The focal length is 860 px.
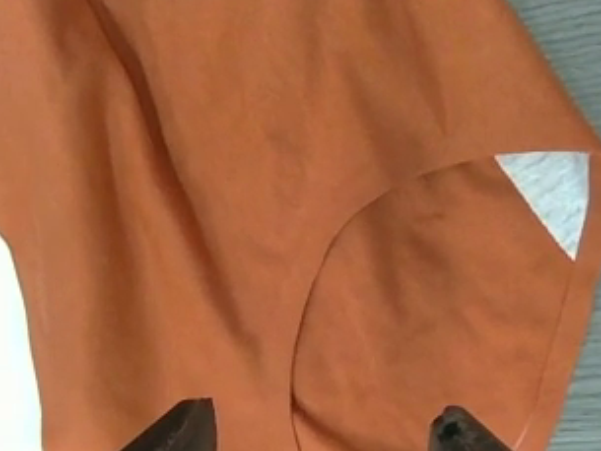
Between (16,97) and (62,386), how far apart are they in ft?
0.304

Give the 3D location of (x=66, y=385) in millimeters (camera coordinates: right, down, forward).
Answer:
(-77, 53, 278)

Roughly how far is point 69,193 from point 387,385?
4.42 inches

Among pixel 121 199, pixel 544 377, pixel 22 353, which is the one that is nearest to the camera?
pixel 544 377

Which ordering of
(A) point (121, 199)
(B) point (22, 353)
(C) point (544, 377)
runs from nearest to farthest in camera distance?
(C) point (544, 377), (A) point (121, 199), (B) point (22, 353)

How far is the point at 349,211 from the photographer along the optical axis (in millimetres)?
256

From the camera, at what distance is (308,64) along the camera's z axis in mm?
254

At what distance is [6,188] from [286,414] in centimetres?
11.5

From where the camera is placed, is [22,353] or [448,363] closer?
[448,363]

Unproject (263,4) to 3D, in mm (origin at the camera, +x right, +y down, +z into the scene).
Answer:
(-11, -63, 256)

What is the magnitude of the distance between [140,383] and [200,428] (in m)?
0.154

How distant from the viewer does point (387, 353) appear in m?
0.260

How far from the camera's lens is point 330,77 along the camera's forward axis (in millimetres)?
253

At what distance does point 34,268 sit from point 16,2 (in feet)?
0.269

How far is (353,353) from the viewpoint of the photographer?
262 millimetres

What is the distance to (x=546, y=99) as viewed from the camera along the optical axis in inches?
9.38

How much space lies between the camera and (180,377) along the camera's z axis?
0.911 ft

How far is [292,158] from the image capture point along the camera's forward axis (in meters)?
0.258

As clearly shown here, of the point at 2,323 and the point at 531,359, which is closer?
the point at 531,359

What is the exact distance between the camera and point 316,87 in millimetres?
254

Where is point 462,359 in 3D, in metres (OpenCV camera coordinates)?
(0.049, 0.041, 0.253)

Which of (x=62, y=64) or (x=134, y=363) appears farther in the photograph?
(x=134, y=363)

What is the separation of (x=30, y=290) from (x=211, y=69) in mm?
95
